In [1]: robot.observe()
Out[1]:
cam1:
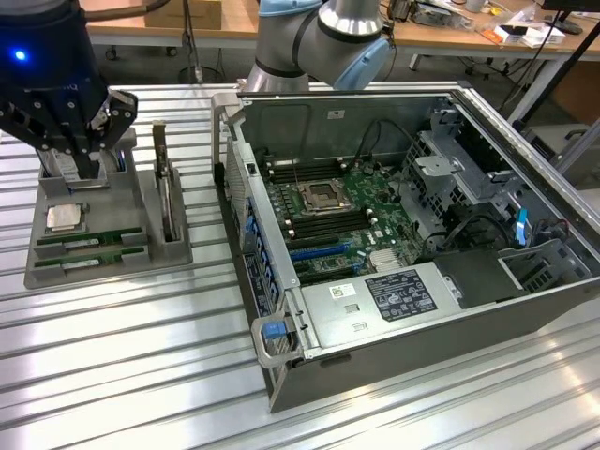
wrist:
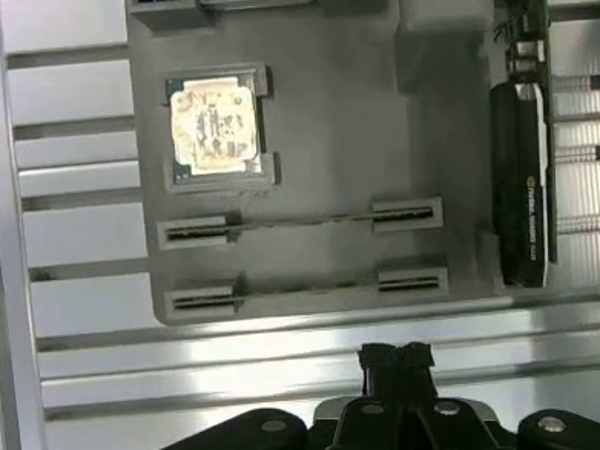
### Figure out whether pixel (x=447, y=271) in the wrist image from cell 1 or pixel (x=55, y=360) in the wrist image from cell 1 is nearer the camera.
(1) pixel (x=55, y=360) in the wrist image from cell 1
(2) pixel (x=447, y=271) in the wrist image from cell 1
2

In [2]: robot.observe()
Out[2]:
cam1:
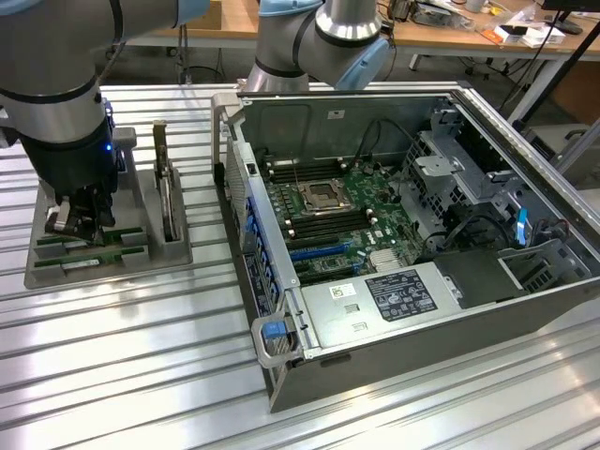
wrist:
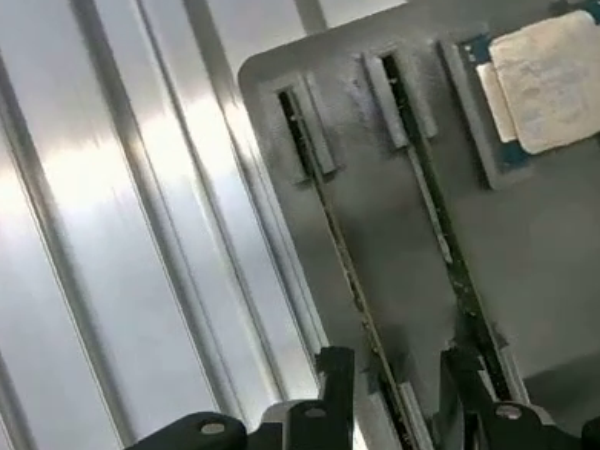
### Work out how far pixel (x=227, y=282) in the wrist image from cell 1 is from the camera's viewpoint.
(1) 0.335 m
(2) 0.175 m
1

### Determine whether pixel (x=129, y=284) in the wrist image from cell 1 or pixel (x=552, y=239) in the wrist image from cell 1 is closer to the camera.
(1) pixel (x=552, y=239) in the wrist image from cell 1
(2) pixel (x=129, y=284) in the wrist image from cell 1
1

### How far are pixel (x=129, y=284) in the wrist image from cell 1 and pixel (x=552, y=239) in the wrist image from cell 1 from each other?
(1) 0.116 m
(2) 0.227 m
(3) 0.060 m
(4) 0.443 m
2

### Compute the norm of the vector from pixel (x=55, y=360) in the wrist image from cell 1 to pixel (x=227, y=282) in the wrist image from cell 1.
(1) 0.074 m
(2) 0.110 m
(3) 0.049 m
2

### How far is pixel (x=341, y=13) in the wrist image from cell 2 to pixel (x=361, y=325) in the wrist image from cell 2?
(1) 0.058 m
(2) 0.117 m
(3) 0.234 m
2

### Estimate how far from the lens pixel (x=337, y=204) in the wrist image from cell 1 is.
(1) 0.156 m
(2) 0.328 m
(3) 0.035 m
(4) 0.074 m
2

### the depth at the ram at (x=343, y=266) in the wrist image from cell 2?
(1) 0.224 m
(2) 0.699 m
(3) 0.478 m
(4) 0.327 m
1

